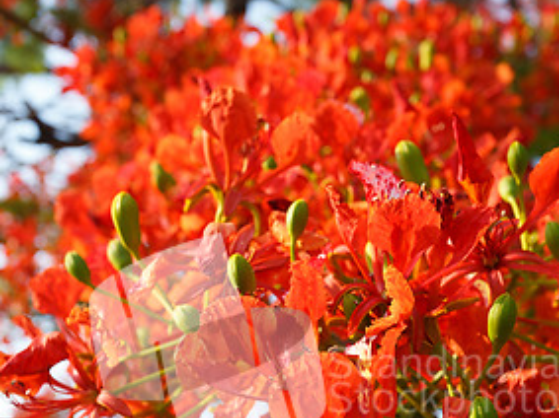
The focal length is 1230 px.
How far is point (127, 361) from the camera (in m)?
0.52
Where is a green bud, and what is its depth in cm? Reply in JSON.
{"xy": [127, 221], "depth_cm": 51.5}
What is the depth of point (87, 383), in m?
0.52
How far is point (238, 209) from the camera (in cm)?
57.7
